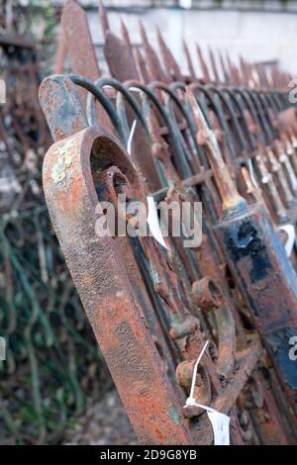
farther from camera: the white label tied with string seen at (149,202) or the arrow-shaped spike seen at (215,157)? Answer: The arrow-shaped spike.
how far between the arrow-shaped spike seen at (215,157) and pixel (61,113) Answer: 275 mm.
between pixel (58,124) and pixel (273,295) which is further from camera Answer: Pixel (273,295).
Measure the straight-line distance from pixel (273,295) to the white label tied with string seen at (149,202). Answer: 232 mm.
